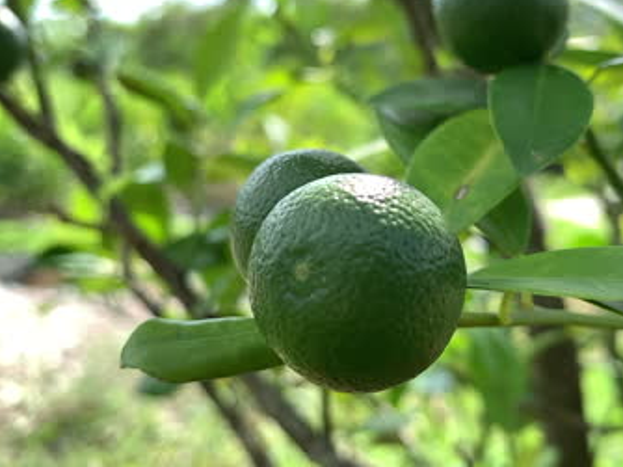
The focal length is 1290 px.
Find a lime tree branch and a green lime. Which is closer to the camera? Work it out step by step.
Lime tree branch: pixel (620, 188), depth: about 33.7 cm
Green lime: pixel (356, 281), depth: about 25.6 cm
Comparison: 25.6 < 33.7
Answer: green lime
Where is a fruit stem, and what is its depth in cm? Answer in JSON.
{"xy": [551, 320], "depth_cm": 29.2}
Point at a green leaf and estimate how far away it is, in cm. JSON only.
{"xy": [198, 348], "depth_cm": 28.2}
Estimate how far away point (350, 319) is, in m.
0.255
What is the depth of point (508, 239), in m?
0.319
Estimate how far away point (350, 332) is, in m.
0.256
